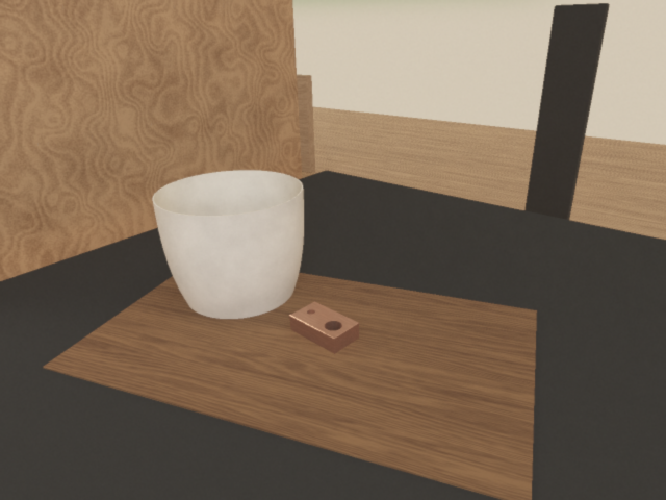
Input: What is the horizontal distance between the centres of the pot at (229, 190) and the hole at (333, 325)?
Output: 0.161 m
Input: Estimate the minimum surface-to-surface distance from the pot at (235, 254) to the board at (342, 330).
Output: 0.039 m
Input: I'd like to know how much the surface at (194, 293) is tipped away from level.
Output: 77°
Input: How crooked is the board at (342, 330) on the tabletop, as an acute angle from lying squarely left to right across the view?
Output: 43°
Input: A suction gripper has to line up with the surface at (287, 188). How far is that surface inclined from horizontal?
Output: 89°
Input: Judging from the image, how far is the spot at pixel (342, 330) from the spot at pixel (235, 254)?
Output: 0.134 m
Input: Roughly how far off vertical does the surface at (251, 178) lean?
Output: 0°
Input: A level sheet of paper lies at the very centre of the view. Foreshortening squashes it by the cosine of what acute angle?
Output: 65°
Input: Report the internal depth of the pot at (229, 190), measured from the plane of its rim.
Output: 0.124 m
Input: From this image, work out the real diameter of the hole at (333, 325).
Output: 0.019 m
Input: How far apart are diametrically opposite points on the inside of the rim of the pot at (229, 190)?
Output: 0.164 m
